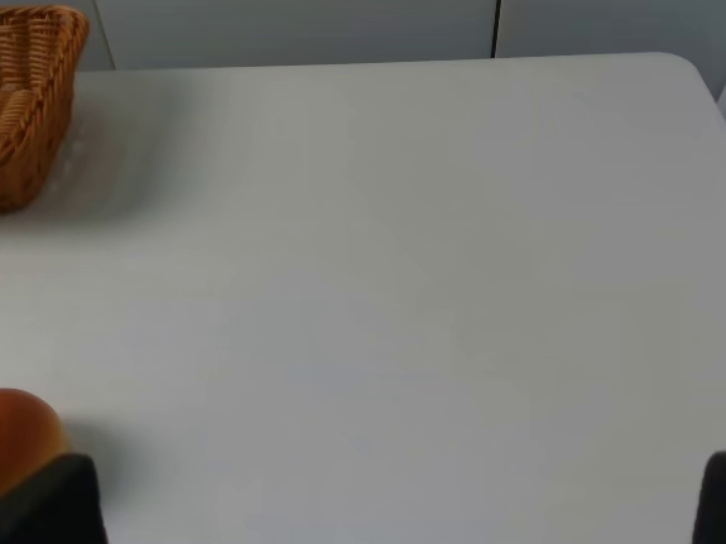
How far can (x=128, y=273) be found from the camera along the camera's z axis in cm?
50.3

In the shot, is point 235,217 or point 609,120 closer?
point 235,217

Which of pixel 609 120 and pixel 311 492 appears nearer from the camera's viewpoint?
pixel 311 492

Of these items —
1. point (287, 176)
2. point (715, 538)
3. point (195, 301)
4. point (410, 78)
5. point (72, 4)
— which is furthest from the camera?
point (72, 4)

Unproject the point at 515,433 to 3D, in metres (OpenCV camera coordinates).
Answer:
(0.084, 0.089, 0.422)

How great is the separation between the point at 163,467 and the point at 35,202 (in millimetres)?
240

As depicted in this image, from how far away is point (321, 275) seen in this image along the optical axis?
502 millimetres

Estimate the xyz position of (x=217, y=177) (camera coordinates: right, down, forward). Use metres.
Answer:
(-0.106, -0.069, 0.567)

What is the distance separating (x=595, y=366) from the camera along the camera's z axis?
45.1cm

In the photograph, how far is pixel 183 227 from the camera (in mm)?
532

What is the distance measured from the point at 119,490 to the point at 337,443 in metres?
0.12

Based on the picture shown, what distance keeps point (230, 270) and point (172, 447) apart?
0.427 feet

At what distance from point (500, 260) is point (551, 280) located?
0.116 feet

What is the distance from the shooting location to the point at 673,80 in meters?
0.65

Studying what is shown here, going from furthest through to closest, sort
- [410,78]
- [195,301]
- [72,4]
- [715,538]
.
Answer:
[72,4] > [410,78] > [195,301] > [715,538]

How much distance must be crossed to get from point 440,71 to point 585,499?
39.4 centimetres

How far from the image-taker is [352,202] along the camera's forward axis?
54.9 centimetres

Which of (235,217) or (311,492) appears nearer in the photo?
(311,492)

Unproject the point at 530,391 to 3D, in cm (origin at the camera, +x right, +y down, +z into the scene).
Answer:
(9.6, 6.9, 44.0)

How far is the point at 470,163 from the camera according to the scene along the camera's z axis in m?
0.58

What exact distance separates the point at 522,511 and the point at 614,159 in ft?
0.98

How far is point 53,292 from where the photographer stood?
493 mm

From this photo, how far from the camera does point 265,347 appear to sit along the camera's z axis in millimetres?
462
